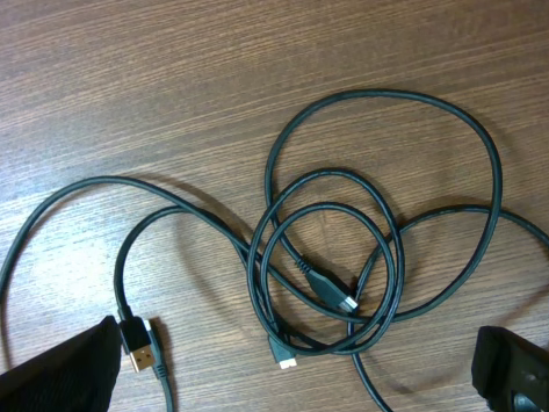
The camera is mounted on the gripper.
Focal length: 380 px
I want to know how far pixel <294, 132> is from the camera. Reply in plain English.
The depth is 27.7 cm.
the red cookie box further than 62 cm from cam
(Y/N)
This photo doesn't show any red cookie box.
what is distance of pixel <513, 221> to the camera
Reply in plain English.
It's about 25.1 cm away.
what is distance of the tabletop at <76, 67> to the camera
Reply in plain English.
That's 30.1 cm.
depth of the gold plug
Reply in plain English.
It's about 28.1 cm away.
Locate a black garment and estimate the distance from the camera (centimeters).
The camera can't see the black garment from here.
